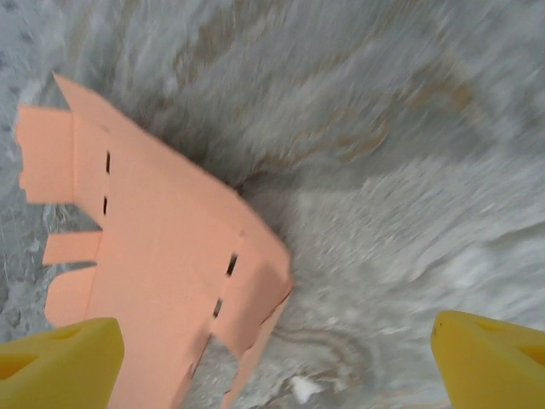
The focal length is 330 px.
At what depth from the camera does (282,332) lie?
0.226 metres

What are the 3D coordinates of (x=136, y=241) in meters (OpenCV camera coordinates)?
(-0.119, 0.032, 0.287)

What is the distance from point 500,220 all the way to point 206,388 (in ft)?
0.814

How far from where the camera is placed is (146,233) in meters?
0.276

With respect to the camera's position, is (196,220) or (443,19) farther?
(196,220)

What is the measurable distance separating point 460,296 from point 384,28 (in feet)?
0.461

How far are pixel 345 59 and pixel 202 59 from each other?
103 millimetres

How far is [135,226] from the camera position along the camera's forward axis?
0.283 metres

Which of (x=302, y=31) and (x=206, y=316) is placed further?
(x=206, y=316)

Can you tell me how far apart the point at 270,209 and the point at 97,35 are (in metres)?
0.220

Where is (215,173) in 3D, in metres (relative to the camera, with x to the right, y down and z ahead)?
(-0.042, -0.022, 0.236)

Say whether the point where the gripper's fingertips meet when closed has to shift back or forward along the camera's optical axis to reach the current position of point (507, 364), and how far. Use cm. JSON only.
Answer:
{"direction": "back", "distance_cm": 2.8}

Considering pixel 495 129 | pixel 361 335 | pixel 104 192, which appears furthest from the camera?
pixel 104 192

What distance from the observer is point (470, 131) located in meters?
0.154

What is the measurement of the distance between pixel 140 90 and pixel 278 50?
128 mm

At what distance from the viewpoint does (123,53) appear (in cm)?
26.9

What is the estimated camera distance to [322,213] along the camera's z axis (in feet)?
0.651

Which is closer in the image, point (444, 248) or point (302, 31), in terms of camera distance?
point (444, 248)

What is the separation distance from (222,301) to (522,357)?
200mm

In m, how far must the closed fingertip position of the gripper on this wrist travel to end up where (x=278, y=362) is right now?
0.157

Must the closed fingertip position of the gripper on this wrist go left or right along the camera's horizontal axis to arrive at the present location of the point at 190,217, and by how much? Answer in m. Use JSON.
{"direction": "left", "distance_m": 0.061}

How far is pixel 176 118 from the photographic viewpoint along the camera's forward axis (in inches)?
9.76

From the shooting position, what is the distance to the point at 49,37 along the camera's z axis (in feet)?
1.045

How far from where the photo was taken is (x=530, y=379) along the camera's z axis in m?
0.060

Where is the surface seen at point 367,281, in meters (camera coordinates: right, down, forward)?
(0.054, 0.044, 0.190)

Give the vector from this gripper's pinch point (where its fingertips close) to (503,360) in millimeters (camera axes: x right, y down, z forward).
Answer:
(45, -4, -27)

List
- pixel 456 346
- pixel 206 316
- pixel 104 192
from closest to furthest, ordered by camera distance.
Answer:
pixel 456 346
pixel 206 316
pixel 104 192
